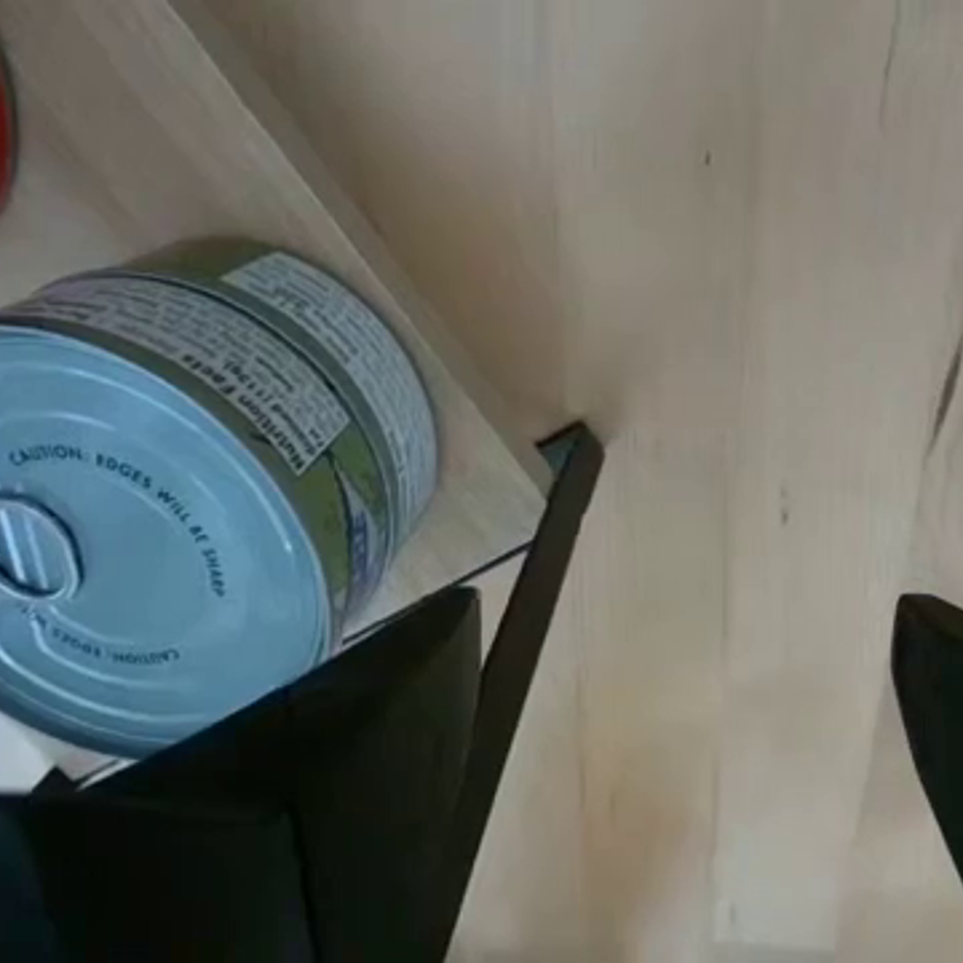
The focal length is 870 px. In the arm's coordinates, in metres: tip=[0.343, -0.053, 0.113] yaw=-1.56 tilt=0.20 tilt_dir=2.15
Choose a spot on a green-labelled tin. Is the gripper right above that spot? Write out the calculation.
Green-labelled tin: pixel (119, 496)
Where the gripper would land: (729, 353)
Gap right in the picture ≈ -0.093 m
Gap up in the picture ≈ 0.004 m
Picture right, in the arm's axes = (cos(yaw), sin(yaw)) = (cos(-1.56), sin(-1.56)) = (0.011, -1.000)
Picture up, in the arm's axes = (-sin(yaw), cos(yaw)) = (1.000, 0.011)
Move = gap right × picture right + gap up × picture up = -0.093 × (0.011, -1.000) + 0.004 × (1.000, 0.011) = (0.003, 0.093) m
Goal = tip + move = (0.343, -0.053) + (0.003, 0.093) = (0.346, 0.040) m
Length of the move = √(0.003² + 0.093²) = 0.093 m
Lined up (within 0.02 m)? 0.093 ≥ 0.02, so no
